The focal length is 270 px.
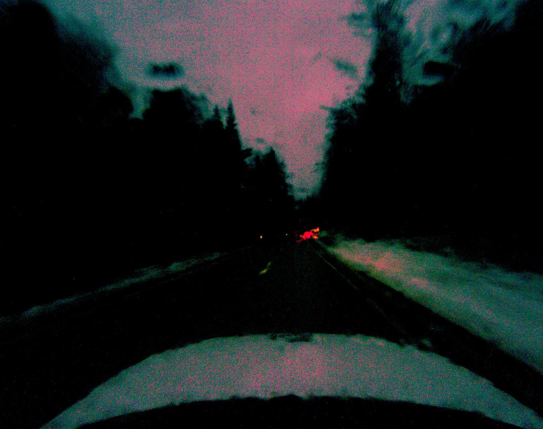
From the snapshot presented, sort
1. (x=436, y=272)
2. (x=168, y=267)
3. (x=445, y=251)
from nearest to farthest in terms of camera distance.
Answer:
(x=436, y=272) → (x=445, y=251) → (x=168, y=267)

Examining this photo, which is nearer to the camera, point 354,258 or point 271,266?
point 271,266

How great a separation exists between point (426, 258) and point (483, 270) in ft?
11.0

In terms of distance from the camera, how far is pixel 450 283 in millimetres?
6539

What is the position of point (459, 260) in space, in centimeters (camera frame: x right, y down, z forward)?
(604, 147, 832)

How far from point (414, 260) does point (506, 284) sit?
15.1 ft

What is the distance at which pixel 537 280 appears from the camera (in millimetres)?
5299

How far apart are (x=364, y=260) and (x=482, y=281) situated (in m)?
6.46

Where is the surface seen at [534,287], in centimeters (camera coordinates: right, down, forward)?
(529, 146, 509)

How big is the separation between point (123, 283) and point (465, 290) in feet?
32.7

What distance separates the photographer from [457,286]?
620 cm

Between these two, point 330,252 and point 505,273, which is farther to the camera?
point 330,252

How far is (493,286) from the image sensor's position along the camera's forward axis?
5670mm

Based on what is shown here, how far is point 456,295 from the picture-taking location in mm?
5527

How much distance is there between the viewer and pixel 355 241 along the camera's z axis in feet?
76.4

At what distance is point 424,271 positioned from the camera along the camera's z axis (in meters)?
8.44

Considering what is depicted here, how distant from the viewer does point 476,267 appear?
7098 mm

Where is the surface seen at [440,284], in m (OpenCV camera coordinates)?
(4.31, 1.78, 6.60)

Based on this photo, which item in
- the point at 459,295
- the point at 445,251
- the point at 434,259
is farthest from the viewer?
the point at 445,251

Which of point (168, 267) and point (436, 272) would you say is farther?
point (168, 267)

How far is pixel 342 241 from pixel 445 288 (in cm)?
2041

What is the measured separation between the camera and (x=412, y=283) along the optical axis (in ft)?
23.3

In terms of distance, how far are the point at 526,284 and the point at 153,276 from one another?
1061cm
